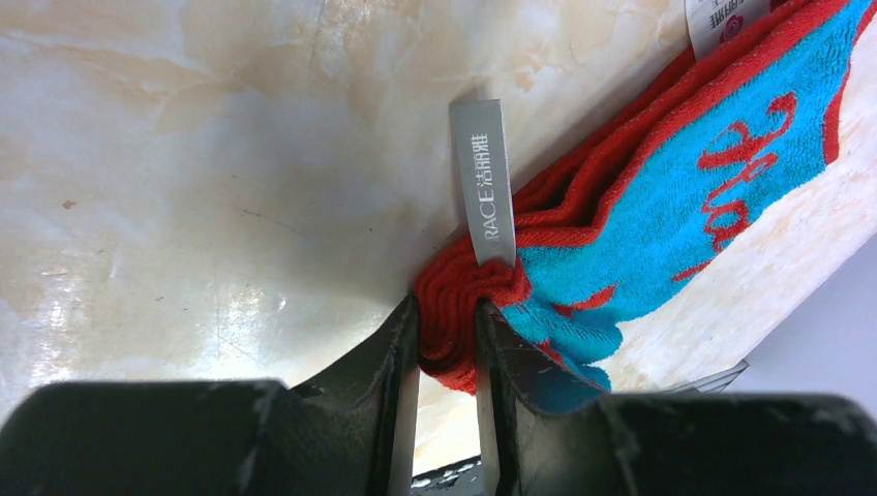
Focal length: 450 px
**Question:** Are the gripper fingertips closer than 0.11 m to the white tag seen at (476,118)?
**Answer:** yes

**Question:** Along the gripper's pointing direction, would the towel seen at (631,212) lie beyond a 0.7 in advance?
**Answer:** yes

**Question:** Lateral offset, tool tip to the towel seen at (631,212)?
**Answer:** 6.7 cm right

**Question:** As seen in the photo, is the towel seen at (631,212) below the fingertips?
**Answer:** no

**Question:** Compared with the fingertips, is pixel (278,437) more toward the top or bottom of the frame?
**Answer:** bottom

